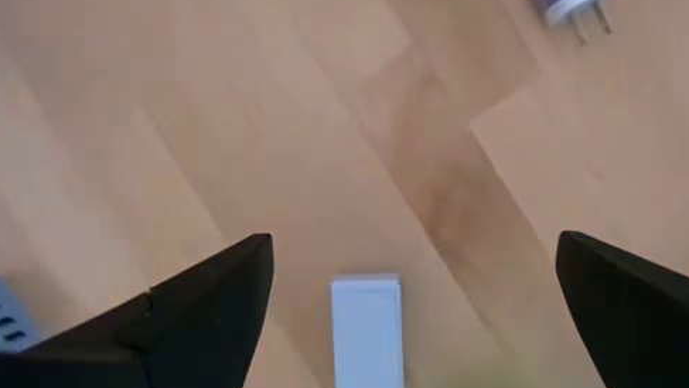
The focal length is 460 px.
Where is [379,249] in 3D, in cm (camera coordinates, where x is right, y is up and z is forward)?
(1.9, -2.9, 24.4)

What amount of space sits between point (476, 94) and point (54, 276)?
0.824ft

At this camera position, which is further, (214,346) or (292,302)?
(292,302)

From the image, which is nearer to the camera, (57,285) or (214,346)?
(214,346)

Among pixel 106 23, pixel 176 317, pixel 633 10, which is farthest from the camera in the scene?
pixel 106 23

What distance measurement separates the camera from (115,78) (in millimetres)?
254

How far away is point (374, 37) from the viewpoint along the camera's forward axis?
23.5 centimetres

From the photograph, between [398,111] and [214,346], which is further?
[398,111]

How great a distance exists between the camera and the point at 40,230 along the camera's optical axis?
0.875 feet

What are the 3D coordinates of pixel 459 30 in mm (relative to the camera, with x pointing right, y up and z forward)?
(59, 84, 229)

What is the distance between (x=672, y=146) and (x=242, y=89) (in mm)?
225

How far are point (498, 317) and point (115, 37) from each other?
254 millimetres

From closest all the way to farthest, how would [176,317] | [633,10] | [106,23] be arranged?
[176,317] → [633,10] → [106,23]

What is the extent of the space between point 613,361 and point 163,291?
82 mm

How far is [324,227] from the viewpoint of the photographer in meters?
0.247

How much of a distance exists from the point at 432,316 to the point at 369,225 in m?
0.058

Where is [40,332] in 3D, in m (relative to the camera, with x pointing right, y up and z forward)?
(-0.170, -0.077, 0.272)

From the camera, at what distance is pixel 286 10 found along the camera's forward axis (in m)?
0.239

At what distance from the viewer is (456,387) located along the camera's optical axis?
0.245 m

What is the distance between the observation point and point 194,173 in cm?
25.3

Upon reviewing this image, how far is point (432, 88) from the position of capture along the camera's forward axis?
0.766 ft

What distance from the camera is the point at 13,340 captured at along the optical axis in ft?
0.841
